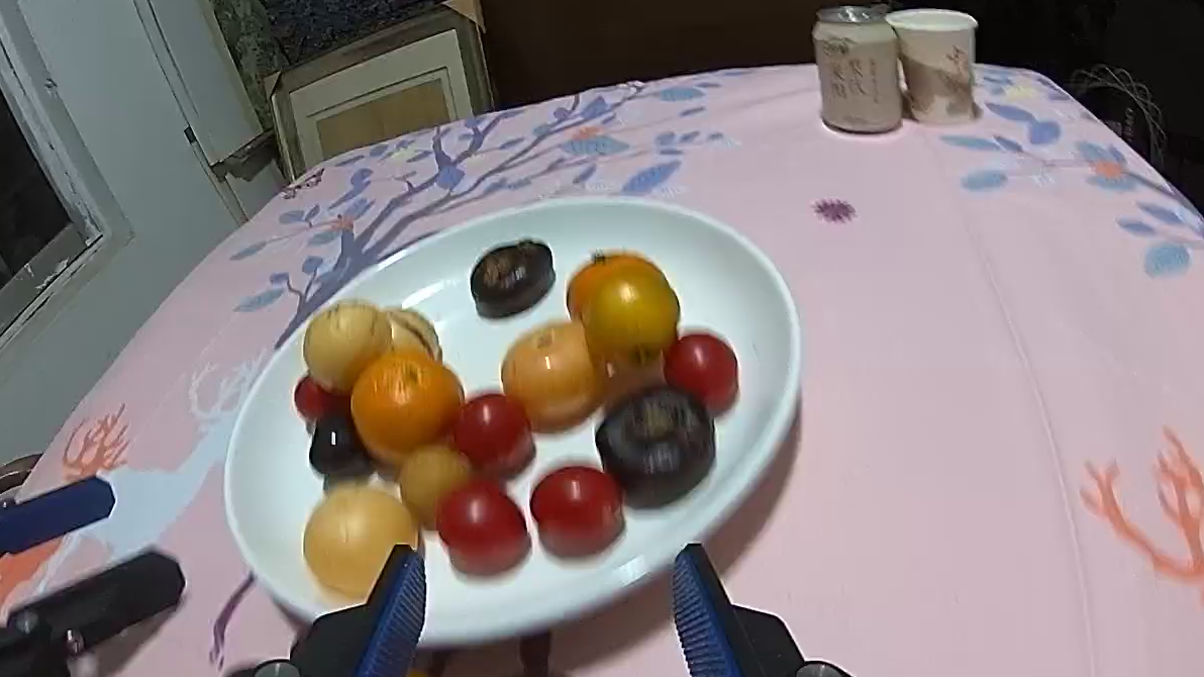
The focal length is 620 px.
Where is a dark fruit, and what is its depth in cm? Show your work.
Position in the image: (657, 437)
Edges: (607, 470), (710, 419)
Apparent size = sqrt((710 - 607)**2 + (470 - 419)**2) = 115 px
True size ~ 3.9 cm
Depth = focal length * true size / apparent size = 620 * 3.9 / 115 = 21.0 cm
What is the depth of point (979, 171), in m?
0.32
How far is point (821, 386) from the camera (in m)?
0.24
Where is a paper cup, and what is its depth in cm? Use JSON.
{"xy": [937, 39], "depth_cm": 32.6}
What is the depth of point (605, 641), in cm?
19.2
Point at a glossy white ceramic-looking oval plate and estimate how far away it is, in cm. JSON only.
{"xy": [729, 291], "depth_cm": 26.7}
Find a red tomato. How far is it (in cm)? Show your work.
Position in the image: (578, 509)
Edges: (536, 525), (621, 494)
Apparent size = sqrt((621 - 536)**2 + (525 - 494)**2) = 90 px
True size ~ 2.9 cm
Depth = focal length * true size / apparent size = 620 * 2.9 / 90 = 20.0 cm
